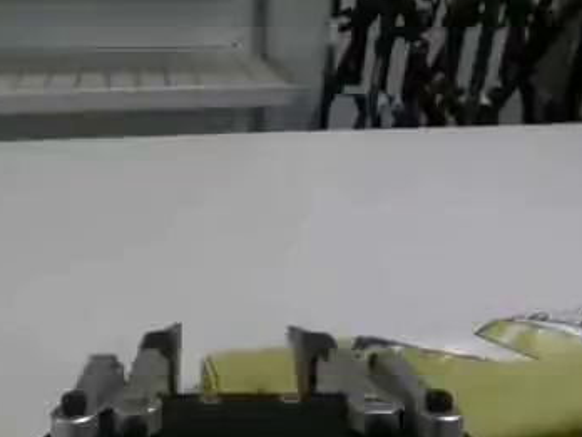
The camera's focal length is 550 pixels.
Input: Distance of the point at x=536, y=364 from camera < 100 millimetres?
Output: No
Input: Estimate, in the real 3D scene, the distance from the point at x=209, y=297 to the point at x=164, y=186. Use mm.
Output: 167
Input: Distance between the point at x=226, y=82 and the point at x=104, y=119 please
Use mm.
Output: 397
